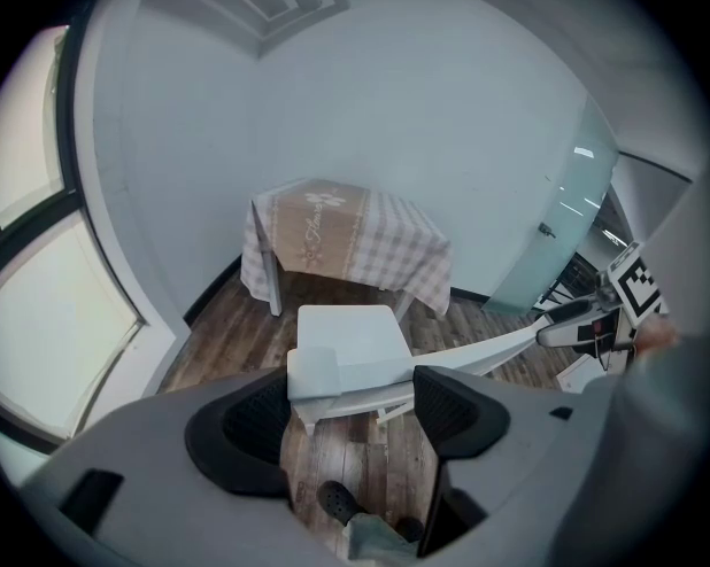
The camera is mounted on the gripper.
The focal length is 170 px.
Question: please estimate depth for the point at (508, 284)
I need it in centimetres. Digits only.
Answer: 140.9

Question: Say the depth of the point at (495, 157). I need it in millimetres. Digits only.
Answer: 865

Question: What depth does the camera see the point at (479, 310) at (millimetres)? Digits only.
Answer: 1607

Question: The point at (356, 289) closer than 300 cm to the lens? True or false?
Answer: true

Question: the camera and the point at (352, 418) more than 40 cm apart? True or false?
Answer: true

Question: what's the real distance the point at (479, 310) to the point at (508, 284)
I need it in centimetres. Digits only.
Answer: 40.5

